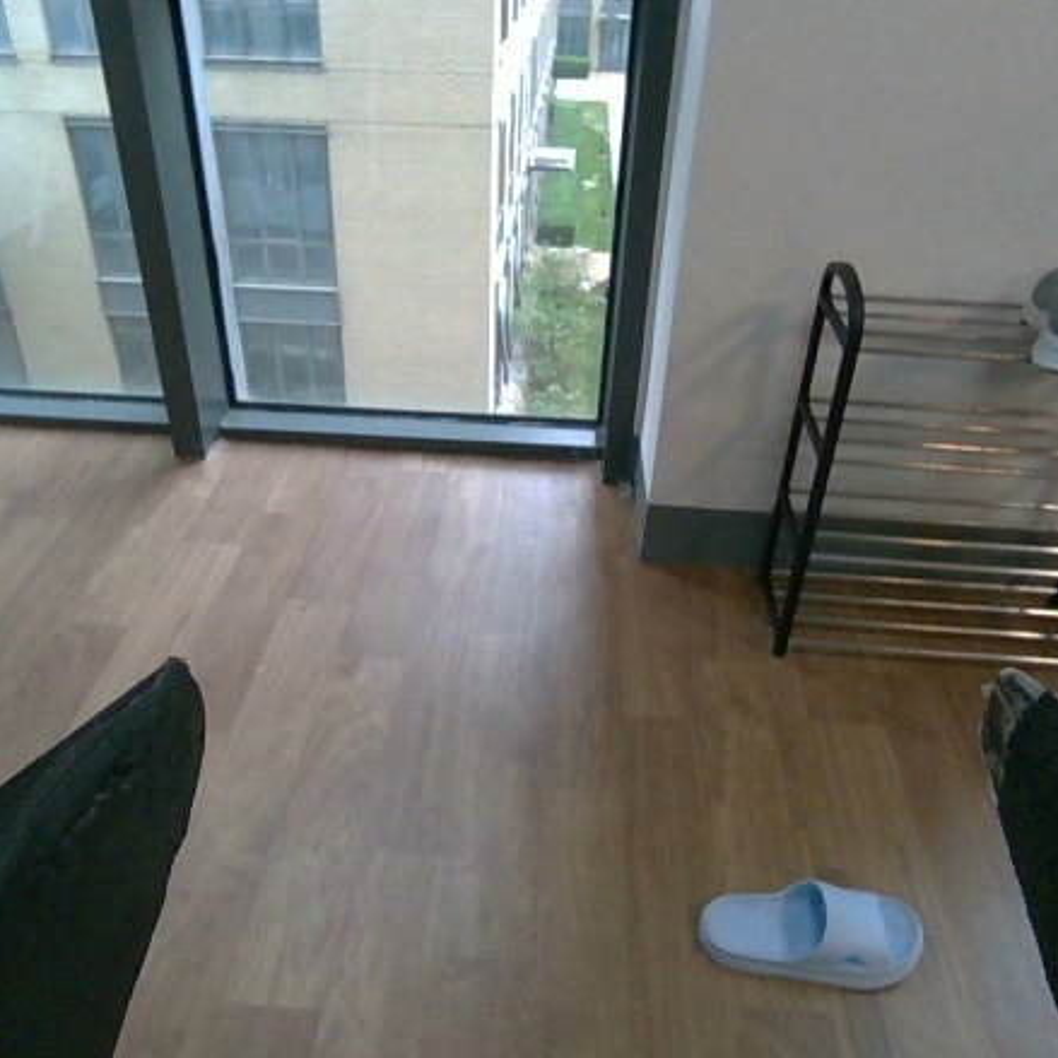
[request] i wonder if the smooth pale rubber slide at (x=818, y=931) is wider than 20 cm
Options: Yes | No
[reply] No
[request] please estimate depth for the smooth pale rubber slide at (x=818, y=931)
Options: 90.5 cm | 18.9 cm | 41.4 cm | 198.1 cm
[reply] 90.5 cm
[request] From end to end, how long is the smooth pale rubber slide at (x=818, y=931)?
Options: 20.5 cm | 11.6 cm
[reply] 20.5 cm
